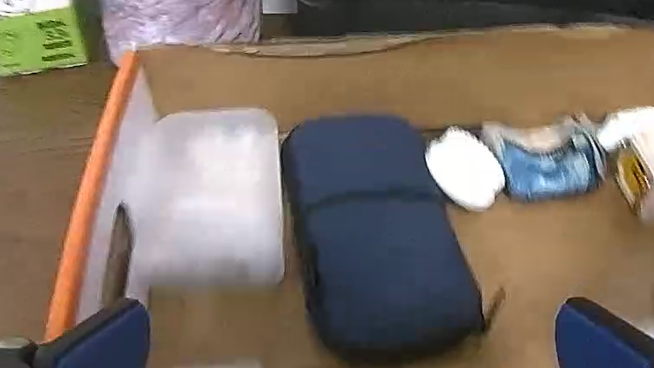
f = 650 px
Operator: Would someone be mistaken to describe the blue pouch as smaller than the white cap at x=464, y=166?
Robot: yes
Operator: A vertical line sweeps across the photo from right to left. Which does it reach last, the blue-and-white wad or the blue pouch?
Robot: the blue pouch
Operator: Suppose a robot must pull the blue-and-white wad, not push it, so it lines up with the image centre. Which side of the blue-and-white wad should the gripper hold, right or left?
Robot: left
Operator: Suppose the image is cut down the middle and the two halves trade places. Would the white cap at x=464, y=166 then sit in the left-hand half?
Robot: yes
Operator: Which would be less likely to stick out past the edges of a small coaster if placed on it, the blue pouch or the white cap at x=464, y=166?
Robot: the white cap
